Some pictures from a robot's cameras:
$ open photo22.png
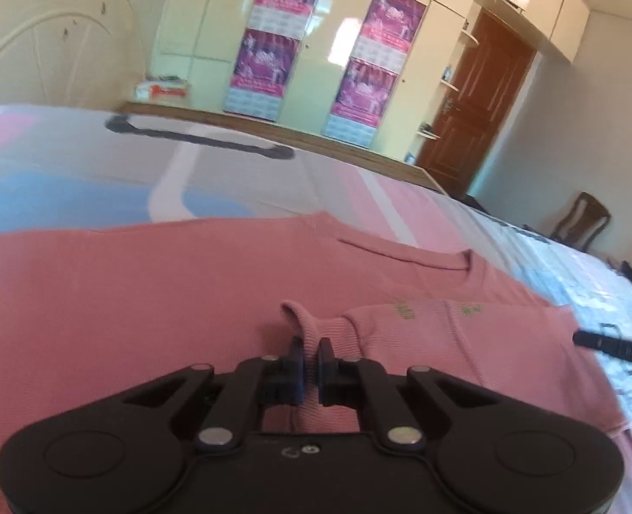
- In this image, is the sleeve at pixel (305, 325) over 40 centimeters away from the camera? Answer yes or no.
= no
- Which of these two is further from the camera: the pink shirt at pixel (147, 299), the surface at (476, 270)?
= surface at (476, 270)
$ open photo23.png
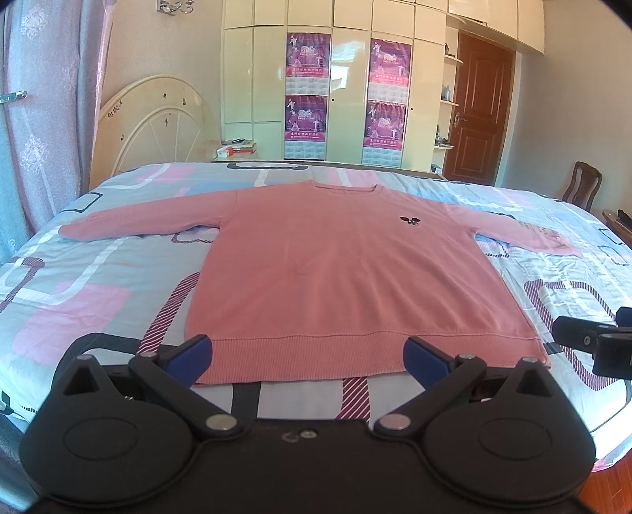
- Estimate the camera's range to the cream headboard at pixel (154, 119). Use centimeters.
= 126.3
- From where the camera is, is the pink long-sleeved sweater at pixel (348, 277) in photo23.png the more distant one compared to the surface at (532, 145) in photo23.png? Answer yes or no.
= no
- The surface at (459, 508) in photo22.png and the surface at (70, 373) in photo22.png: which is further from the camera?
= surface at (70, 373) in photo22.png
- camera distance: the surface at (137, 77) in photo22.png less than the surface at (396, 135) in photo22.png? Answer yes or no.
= yes
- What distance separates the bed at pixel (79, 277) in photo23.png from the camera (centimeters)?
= 39.3
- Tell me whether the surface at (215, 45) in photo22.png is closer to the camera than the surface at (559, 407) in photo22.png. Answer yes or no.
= no
